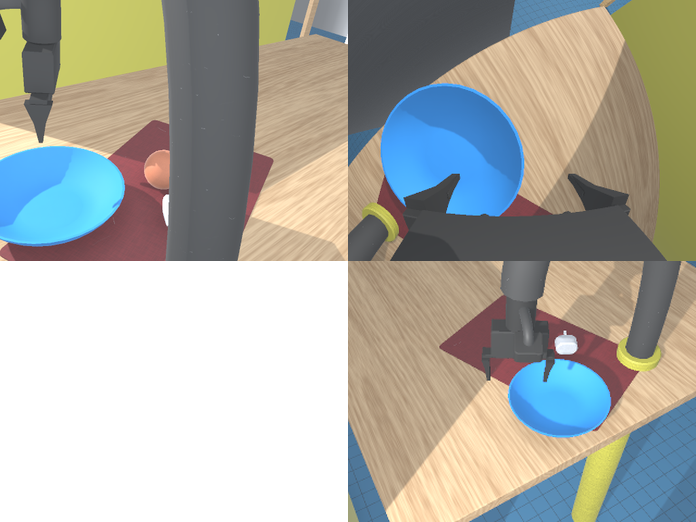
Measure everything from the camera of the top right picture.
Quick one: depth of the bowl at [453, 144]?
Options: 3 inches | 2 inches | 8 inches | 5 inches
8 inches
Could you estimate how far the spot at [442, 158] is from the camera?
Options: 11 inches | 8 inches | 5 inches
8 inches
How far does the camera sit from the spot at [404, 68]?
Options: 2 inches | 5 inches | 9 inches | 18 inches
18 inches
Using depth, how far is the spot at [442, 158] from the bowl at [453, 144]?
1 inch
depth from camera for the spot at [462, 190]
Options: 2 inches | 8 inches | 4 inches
8 inches
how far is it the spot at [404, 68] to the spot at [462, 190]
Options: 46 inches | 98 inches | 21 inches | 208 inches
21 inches
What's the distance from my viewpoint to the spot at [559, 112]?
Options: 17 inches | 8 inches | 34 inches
8 inches
